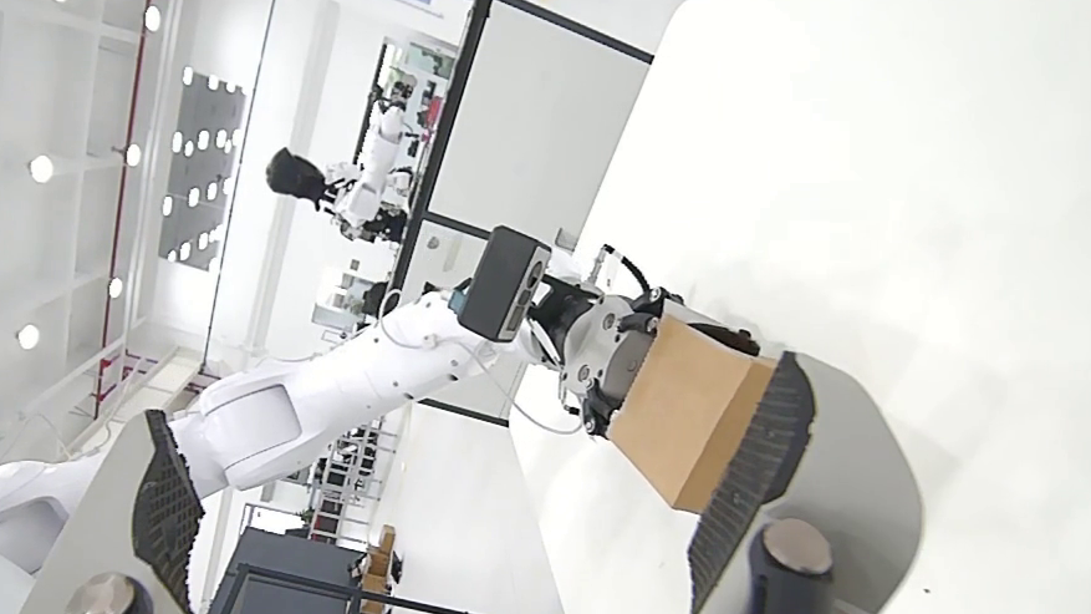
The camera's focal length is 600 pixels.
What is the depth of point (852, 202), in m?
0.34
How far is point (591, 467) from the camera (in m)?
0.59
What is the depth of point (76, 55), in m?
5.03
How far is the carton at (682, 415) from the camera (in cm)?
30.6
